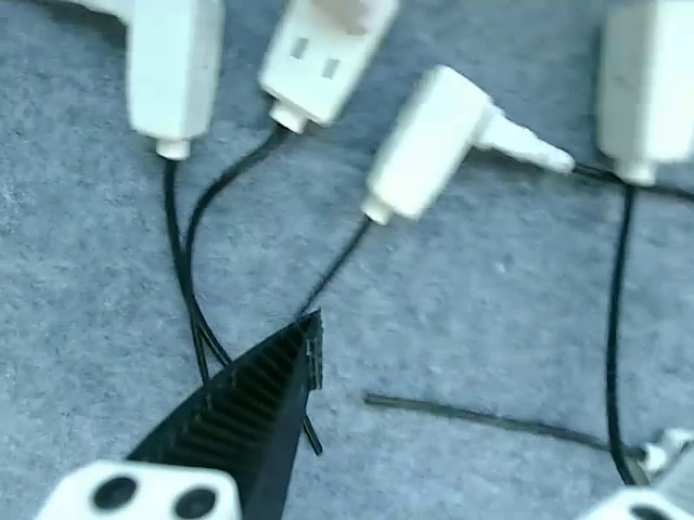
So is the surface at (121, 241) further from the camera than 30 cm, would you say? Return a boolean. false
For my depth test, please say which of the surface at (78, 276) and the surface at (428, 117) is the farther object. The surface at (78, 276), by depth.
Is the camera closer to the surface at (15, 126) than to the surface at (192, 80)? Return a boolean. false
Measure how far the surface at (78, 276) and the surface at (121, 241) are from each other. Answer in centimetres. That's roughly 2.7 cm.
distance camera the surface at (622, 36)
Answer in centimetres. 16.7 cm, roughly.
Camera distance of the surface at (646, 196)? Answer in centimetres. Estimated at 19.4 cm.
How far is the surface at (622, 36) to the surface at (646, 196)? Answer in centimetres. Somewhere around 6.2 cm.
